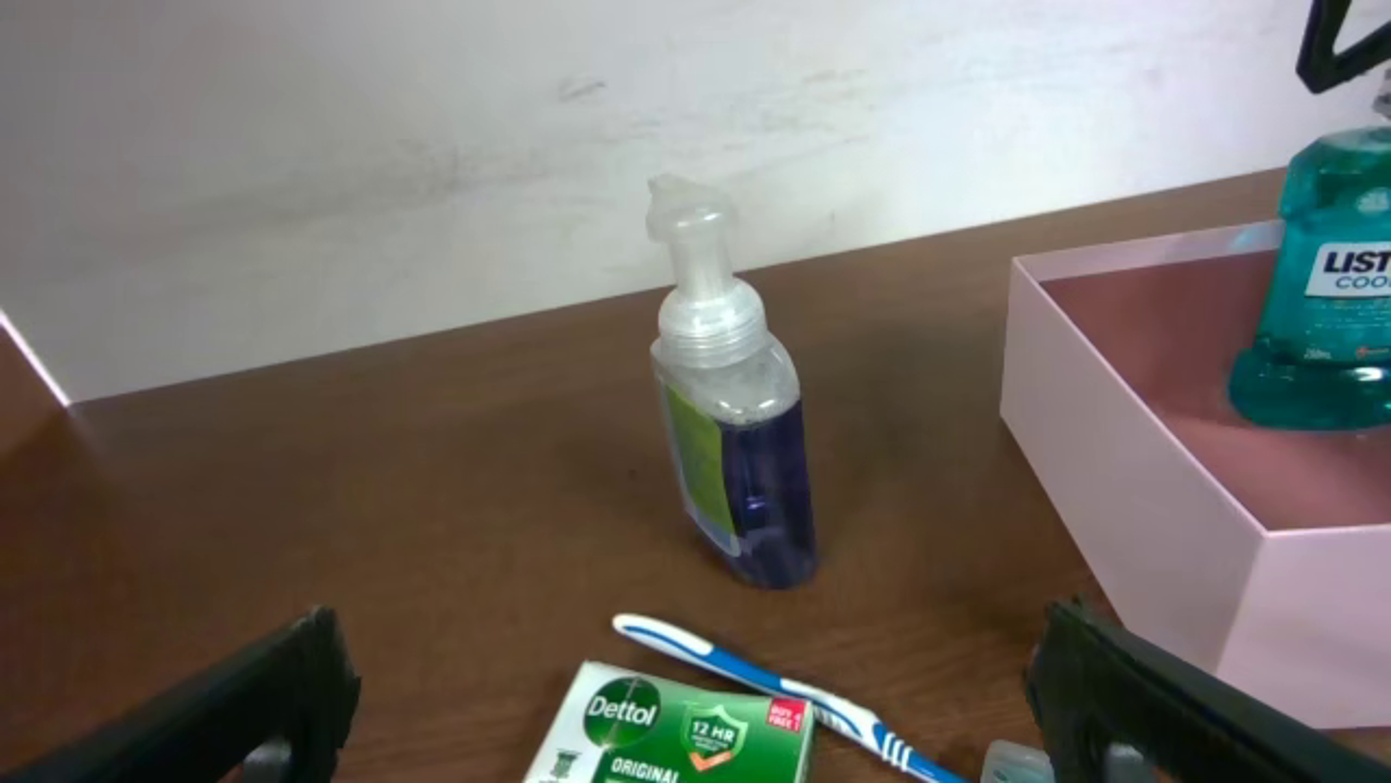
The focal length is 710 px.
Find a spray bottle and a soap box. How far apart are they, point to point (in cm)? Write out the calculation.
Spray bottle: at (722, 362), depth ≈ 25.6 cm
Soap box: at (644, 729), depth ≈ 23.5 cm
Gap in the image plane ≈ 12.6 cm
Depth gap = 25.6 − 23.5 = 2.1 cm
Straight-line distance = √(gap in the image plane² + depth gap²) = √(12.6² + 2.1²) = 12.8 cm
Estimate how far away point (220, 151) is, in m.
0.542
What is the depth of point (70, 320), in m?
0.603
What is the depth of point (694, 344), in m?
0.255
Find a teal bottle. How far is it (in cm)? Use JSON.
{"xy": [1311, 377], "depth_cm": 32.0}
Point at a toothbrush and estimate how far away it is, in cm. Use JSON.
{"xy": [648, 631], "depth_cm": 29.6}
